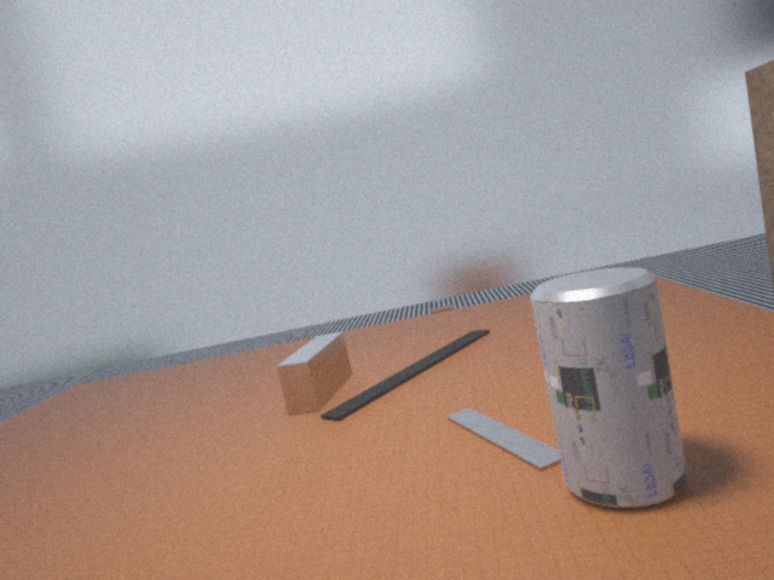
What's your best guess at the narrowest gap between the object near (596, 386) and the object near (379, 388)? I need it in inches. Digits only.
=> 9.6
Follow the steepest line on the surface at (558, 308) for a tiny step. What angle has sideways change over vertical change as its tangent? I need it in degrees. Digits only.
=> 1
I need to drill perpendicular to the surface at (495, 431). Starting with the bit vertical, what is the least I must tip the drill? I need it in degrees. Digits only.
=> 0
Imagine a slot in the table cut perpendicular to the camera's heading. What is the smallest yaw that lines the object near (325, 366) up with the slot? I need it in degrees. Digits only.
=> 77
